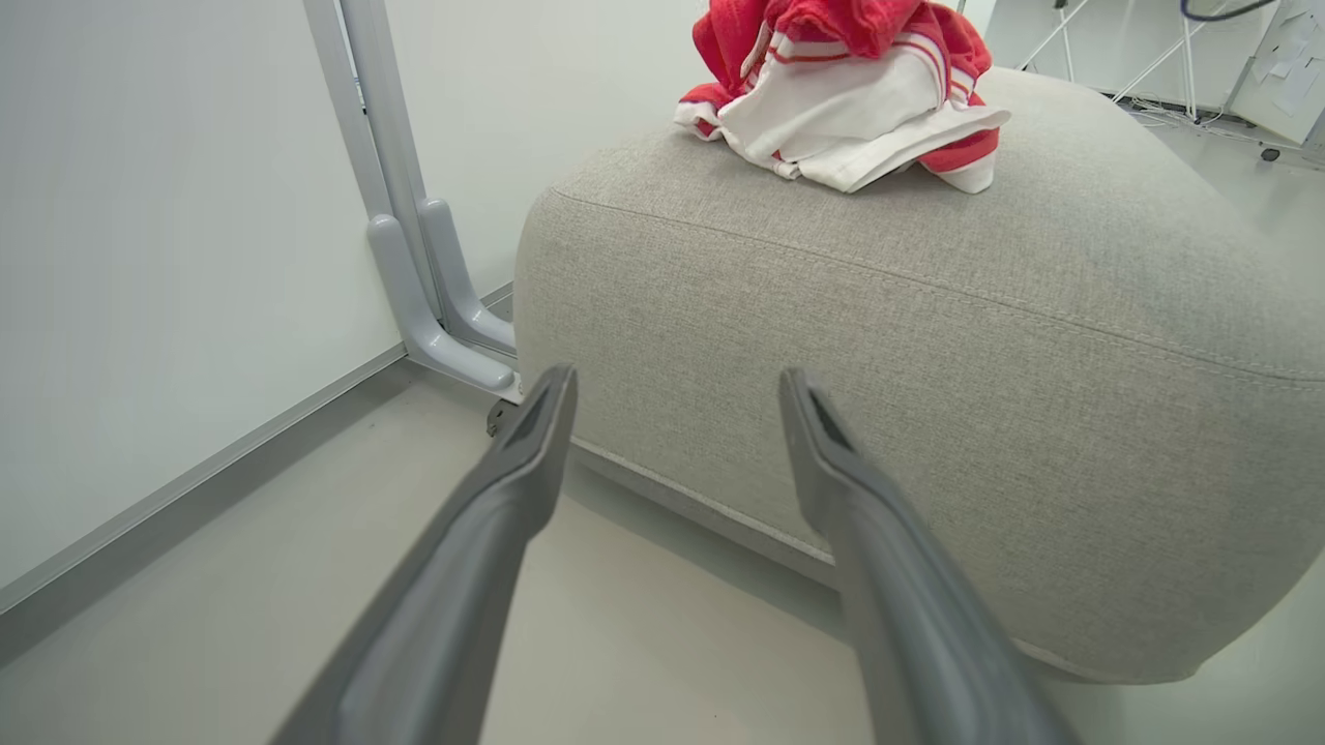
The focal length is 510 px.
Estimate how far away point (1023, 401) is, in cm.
25.1
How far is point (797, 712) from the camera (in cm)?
37.3
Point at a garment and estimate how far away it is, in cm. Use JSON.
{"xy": [840, 99], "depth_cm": 29.1}
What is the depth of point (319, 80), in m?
0.444
